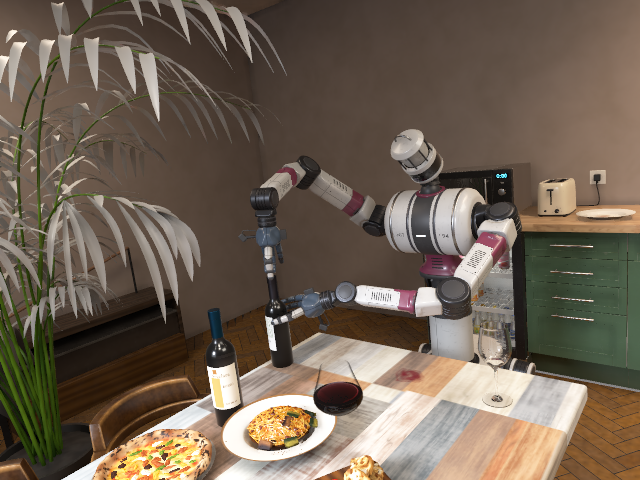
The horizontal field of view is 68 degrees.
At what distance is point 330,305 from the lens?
147.4 centimetres

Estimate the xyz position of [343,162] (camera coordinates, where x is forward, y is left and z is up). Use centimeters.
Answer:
(397.0, -19.8, 65.2)

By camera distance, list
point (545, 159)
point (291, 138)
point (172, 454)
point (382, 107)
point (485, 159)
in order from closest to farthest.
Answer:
point (172, 454) < point (545, 159) < point (485, 159) < point (382, 107) < point (291, 138)

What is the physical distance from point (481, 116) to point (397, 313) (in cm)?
169.8

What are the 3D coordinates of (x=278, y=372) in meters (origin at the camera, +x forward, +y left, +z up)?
(1.511, 0.133, -0.424)

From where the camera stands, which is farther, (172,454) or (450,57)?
(450,57)

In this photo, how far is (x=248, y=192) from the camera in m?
4.456

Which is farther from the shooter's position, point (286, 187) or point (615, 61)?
point (615, 61)

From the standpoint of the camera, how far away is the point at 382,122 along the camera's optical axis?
12.008 feet

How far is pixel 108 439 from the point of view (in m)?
1.318

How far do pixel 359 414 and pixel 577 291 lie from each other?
1.808m

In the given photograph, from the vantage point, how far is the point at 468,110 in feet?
10.591

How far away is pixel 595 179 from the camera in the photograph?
2819 mm

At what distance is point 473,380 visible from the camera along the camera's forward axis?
1325 millimetres

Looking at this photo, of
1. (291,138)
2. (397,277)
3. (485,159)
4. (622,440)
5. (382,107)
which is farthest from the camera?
(291,138)

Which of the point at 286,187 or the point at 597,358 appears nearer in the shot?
the point at 286,187

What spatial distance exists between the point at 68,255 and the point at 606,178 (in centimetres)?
285.3

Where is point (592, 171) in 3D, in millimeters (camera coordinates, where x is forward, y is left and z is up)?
(2842, -1640, 412)

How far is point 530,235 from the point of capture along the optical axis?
8.478ft

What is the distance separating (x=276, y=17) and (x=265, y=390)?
358.9 cm

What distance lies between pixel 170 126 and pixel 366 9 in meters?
1.769

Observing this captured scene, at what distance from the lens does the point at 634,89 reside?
263.1cm

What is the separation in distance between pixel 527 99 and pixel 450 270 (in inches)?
72.21
